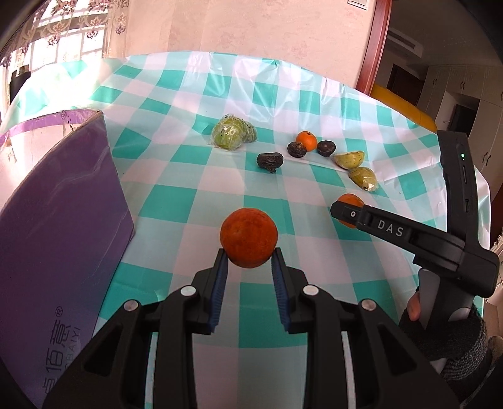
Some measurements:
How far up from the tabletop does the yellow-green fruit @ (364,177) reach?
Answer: 0.03 metres
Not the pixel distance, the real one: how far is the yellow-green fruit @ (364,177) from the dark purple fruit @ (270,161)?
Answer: 0.18 metres
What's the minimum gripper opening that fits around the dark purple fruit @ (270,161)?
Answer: 0.04 metres
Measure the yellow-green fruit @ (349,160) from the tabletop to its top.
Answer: 0.04 metres
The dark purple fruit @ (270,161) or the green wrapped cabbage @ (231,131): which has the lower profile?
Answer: The dark purple fruit
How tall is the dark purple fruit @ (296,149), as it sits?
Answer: 0.02 metres
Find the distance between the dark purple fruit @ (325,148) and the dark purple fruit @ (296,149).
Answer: 0.08 metres
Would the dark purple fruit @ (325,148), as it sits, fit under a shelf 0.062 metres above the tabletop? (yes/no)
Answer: Yes
